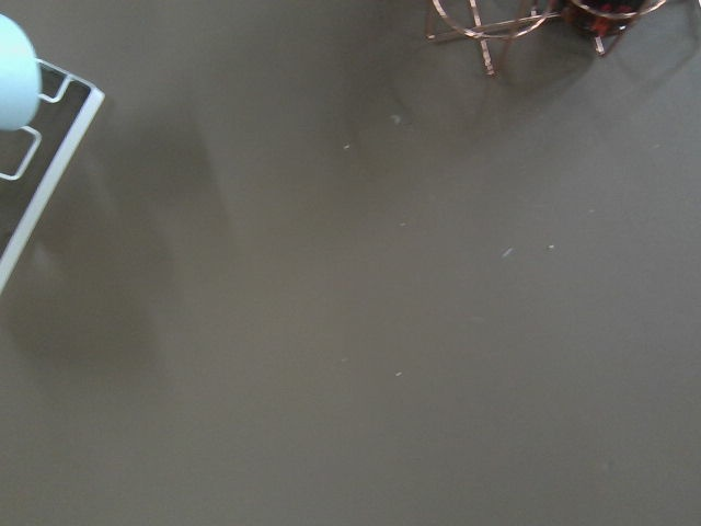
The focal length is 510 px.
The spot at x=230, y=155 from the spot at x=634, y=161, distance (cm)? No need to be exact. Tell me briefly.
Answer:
Looks like 32 cm.
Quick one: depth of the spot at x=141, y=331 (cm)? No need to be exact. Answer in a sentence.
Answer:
The depth is 39 cm.
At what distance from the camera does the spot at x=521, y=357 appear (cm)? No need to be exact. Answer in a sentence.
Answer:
It's about 38 cm away.
